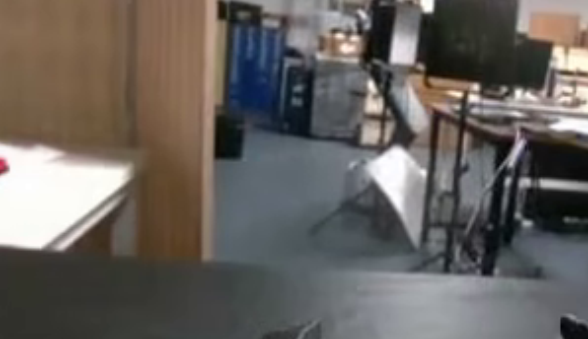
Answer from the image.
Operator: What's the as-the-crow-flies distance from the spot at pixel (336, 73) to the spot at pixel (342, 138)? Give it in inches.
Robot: 26.9 inches
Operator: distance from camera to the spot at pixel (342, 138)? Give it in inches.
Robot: 269.9 inches
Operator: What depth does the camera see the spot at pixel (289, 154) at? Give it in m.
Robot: 5.826 metres
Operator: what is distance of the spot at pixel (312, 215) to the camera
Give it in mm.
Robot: 3964 millimetres
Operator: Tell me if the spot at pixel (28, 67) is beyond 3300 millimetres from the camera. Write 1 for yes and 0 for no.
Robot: 0
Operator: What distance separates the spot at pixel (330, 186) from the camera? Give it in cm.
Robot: 479.6 centimetres
